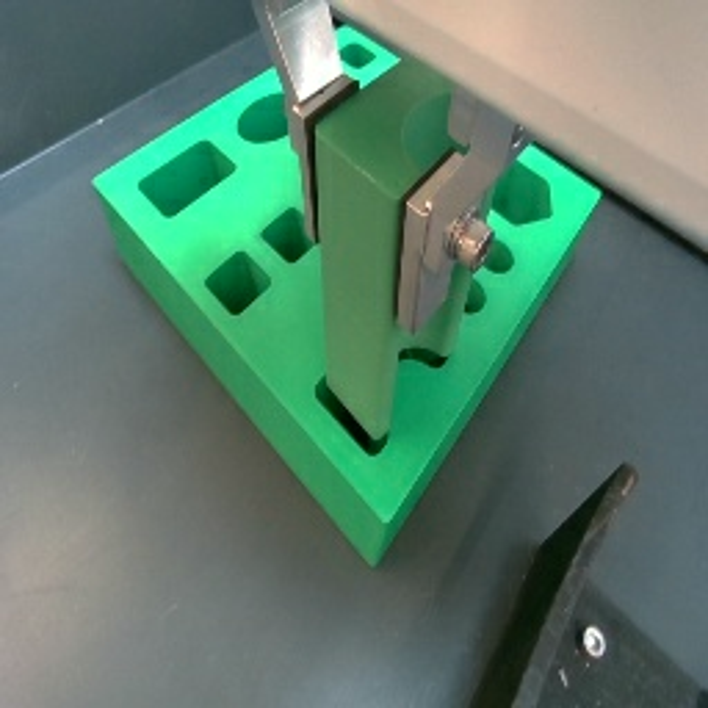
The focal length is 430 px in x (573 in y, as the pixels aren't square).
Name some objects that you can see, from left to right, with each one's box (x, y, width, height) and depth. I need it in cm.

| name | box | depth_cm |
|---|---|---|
| green board with holes | [94, 28, 506, 536] | 24.7 |
| black metal bracket | [473, 465, 235, 243] | 19.5 |

